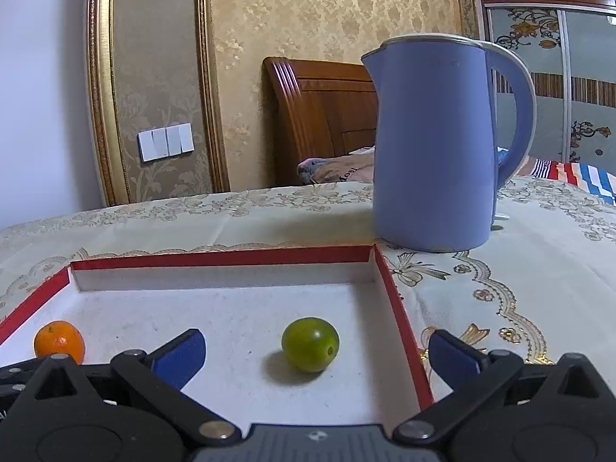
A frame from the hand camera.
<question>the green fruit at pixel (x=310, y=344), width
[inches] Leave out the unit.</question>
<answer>1.3</answer>
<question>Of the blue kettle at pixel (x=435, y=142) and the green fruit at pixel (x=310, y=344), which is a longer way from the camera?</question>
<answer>blue kettle</answer>
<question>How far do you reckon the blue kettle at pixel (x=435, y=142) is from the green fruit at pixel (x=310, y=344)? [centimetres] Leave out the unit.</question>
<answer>24.1</answer>
